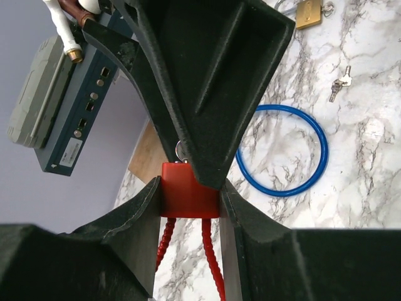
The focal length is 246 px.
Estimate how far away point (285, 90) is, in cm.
52.9
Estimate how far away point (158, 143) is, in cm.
73.1
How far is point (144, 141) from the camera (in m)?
0.777
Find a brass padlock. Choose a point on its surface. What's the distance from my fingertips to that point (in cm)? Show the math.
Where the fingertips would meet: at (191, 184), depth ~ 14.9 cm
Brass padlock: at (307, 13), depth ~ 52.5 cm
Forward = object depth - fingertip depth = 52.5 - 14.9 = 37.6 cm
Right of the fingertips ~ 23.5 cm
Down from the fingertips ~ -32.3 cm
Straight-line distance = sqrt(forward**2 + right**2 + down**2) = sqrt(37.6**2 + 23.5**2 + (-32.3)**2) = 54.9 cm
